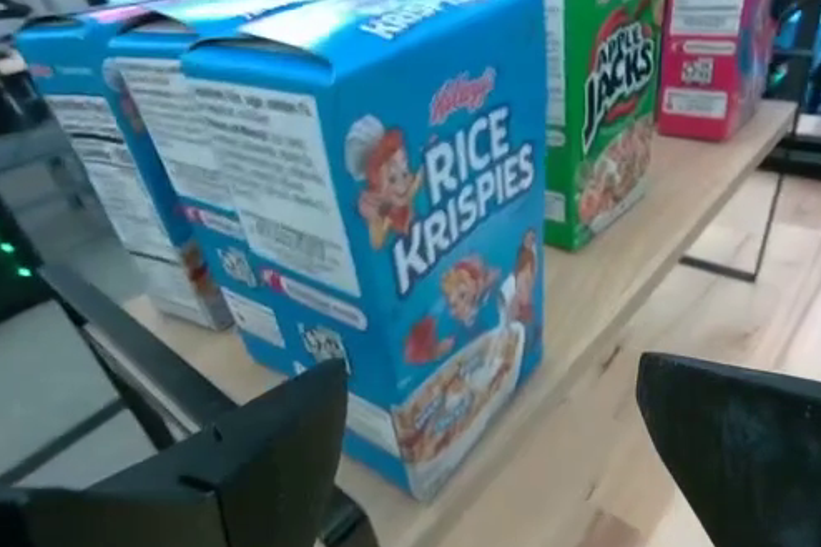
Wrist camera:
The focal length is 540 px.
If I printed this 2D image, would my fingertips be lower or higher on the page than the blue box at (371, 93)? lower
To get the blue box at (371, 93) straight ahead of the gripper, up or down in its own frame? up
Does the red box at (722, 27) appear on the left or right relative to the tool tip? right
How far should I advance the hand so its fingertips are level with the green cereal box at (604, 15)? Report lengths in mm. about 128 millimeters
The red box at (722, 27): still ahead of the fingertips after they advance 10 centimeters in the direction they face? yep
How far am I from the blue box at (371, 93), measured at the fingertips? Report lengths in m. about 0.060 meters
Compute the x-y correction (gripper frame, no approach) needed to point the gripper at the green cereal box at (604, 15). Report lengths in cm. right: 5.1 centimeters / up: 8.3 centimeters
